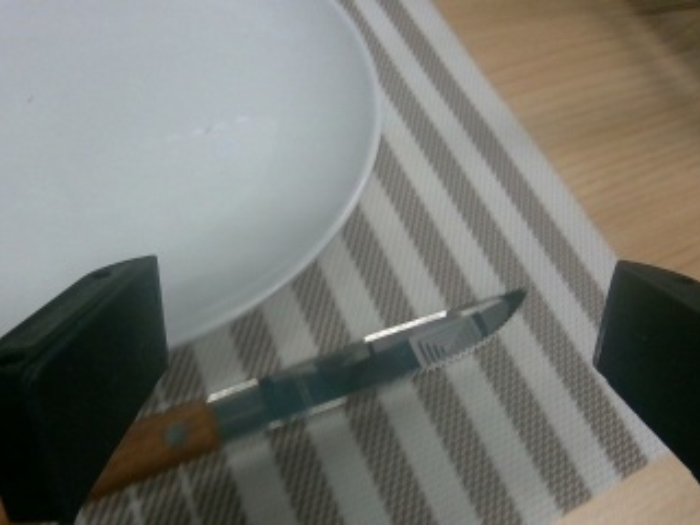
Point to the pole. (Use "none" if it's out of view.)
none
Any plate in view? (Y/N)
Y
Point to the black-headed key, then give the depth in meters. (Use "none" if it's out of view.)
none
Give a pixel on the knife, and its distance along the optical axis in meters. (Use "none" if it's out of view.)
(355, 362), 0.141 m
